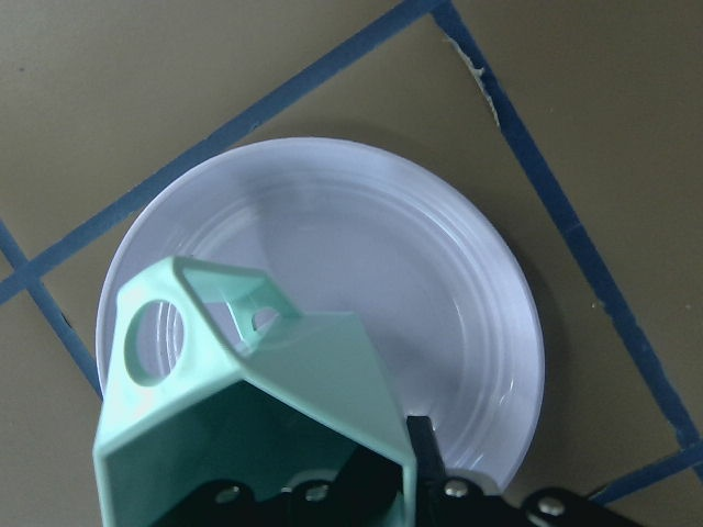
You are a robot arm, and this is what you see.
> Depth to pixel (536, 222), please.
226 millimetres
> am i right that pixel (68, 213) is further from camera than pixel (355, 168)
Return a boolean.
true
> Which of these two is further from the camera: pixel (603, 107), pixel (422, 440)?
pixel (603, 107)
